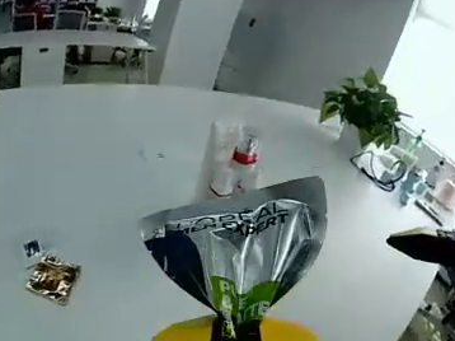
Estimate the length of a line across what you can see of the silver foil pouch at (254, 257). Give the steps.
Actual size ≈ 7.4 cm
Opposite edges: (169, 277), (322, 242)
Size in the image = √((322 - 169)² + (277 - 242)²) = 157 px
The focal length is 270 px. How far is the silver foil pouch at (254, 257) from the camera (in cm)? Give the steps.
Depth = focal length · actual size / size in the image = 270 · 7.4 / 157 = 12.7 cm
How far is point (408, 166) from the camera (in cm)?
102.5
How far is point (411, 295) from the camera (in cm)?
45.7
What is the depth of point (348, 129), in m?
1.068
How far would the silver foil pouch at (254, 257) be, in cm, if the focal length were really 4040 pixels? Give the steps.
Depth = focal length · actual size / size in the image = 4040 · 7.4 / 157 = 190.4 cm
